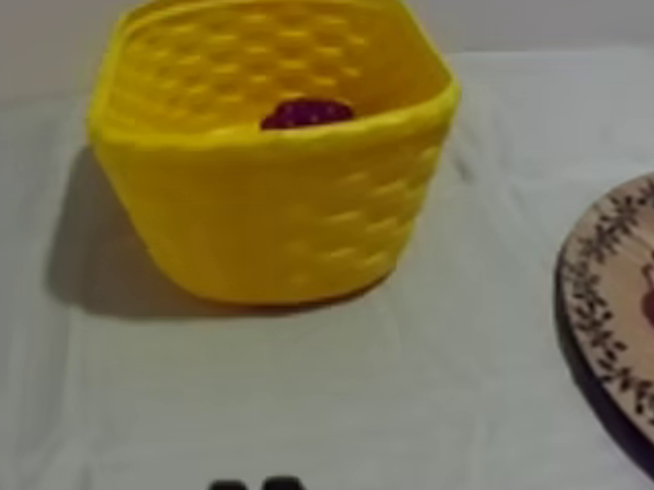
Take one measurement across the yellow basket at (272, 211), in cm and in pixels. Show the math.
Physical span ≈ 17.0 cm
Edge pixels: (92, 142), (440, 142)
Apparent span = 440 - 92 = 348 px
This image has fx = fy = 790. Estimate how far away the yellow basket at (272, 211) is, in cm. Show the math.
Distance = focal length · physical span / apparent span = 790 · 17.0 / 348 = 38.6 cm
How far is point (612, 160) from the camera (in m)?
0.519
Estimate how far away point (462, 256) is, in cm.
45.5
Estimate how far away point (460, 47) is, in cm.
66.0
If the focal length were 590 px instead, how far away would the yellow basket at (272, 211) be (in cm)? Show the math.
Distance = focal length · physical span / apparent span = 590 · 17.0 / 348 = 28.8 cm
